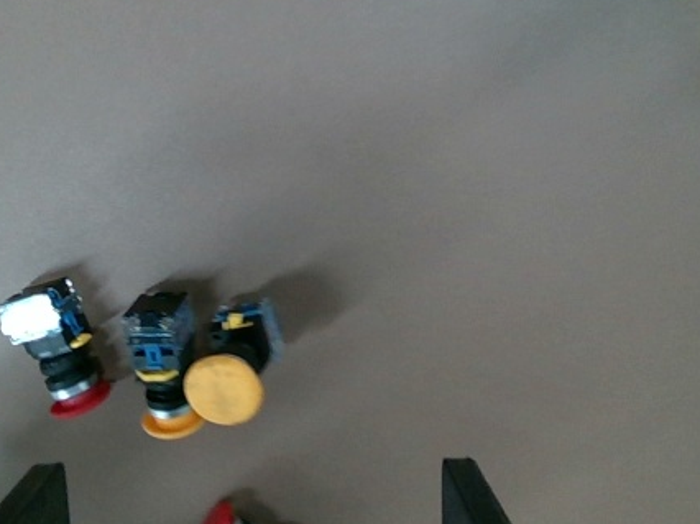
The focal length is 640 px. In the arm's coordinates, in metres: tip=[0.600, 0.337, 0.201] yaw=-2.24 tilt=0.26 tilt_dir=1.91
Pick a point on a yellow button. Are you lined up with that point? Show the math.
Yellow button: pixel (222, 385)
Spot straight below the gripper: (325, 229)
Gap right in the image: about -0.043 m
Gap up in the image: about -0.057 m
Image right, in the arm's axes = (cos(yaw), sin(yaw)) = (cos(-2.24), sin(-2.24)) = (-0.620, -0.784)
Image up, in the arm's axes = (-sin(yaw), cos(yaw)) = (0.784, -0.620)
Move = gap right * image right + gap up * image up = -0.043 * (-0.620, -0.784) + (-0.057) * (0.784, -0.620) = (-0.018, 0.069) m
New position = tip + move = (0.600, 0.337) + (-0.018, 0.069) = (0.582, 0.406) m
Length of the move = sqrt((-0.018)^2 + 0.069^2) = 0.071 m
Lined up (within 0.02 m)? 0.071 >= 0.02, so no
